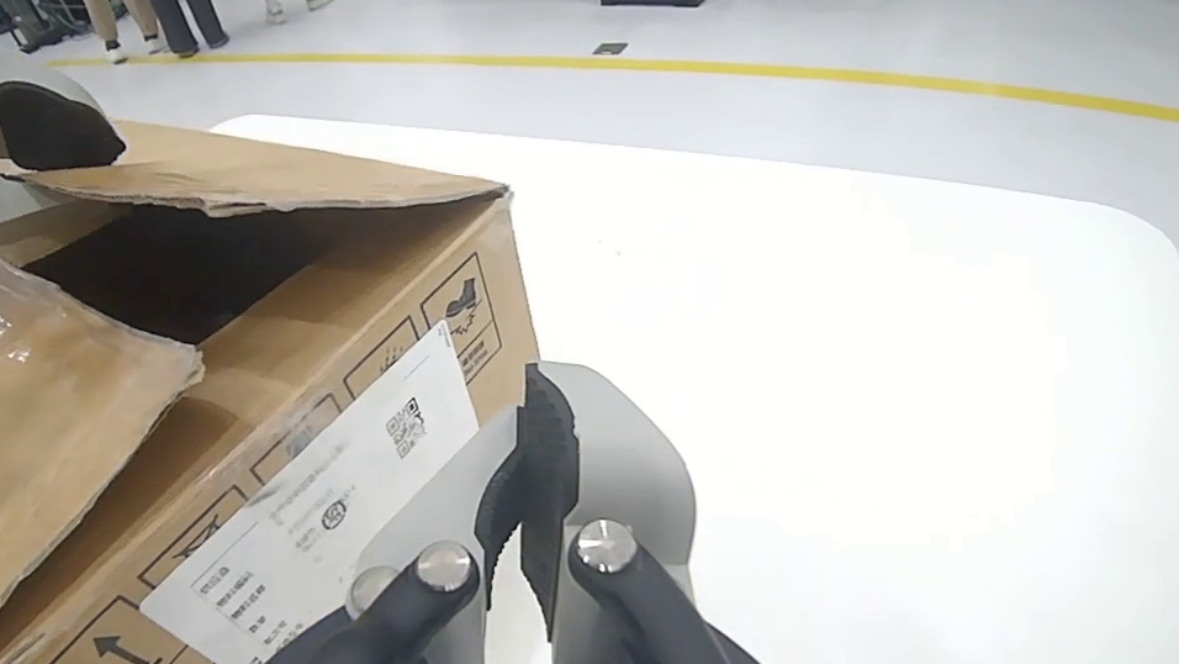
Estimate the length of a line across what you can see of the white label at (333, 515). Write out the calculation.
Physical span ≈ 12.6 cm
Endpoints: (194, 647), (466, 390)
Apparent span = √((466 − 194)² + (647 − 390)²) = 374 px
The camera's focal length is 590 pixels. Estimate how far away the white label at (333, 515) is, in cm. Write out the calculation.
Distance = focal length × physical span / apparent span = 590 × 12.6 / 374 = 19.9 cm
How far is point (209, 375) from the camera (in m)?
0.19
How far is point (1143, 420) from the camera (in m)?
0.29
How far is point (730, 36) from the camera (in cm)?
221.6
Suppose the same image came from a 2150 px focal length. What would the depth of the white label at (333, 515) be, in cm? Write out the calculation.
Distance = focal length × physical span / apparent span = 2150 × 12.6 / 374 = 72.4 cm
